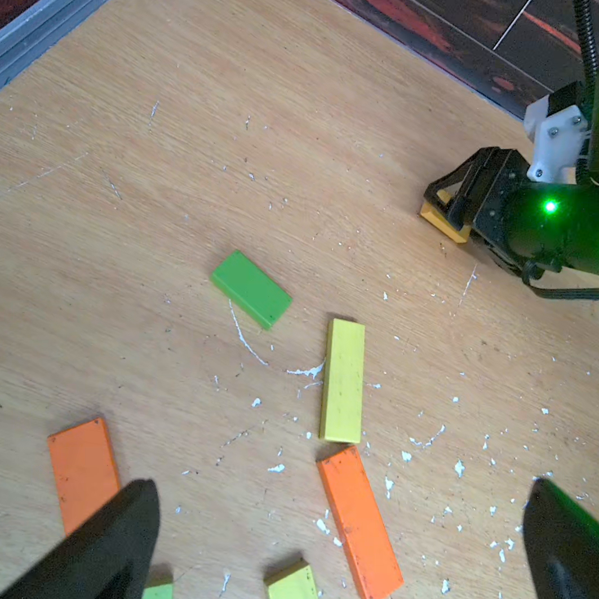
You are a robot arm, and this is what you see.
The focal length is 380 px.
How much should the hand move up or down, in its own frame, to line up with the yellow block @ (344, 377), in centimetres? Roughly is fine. 11 centimetres down.
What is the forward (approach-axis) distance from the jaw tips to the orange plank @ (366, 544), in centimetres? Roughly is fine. 9 centimetres.
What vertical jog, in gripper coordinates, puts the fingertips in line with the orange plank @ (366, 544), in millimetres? 176 millimetres down.
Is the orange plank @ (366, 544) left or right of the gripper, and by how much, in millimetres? 23 millimetres right.
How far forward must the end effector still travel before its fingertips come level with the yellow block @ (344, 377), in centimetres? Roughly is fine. 17 centimetres.
